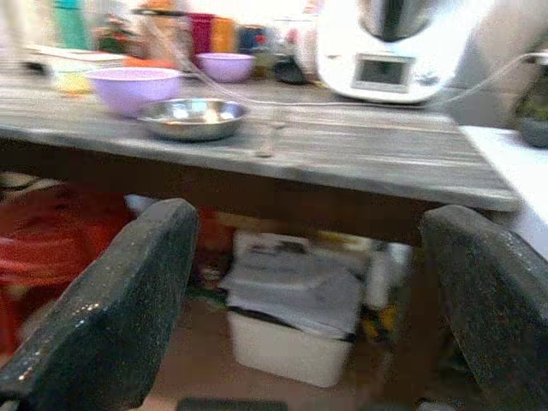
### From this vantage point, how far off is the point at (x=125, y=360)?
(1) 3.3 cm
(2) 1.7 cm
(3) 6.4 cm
3

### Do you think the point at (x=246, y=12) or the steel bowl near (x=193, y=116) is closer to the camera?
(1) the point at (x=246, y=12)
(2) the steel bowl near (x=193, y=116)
2

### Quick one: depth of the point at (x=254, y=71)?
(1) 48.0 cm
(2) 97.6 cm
2

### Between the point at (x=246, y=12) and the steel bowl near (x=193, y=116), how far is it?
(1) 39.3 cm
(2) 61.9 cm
2

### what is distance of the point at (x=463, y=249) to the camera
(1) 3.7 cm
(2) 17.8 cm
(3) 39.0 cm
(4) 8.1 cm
4

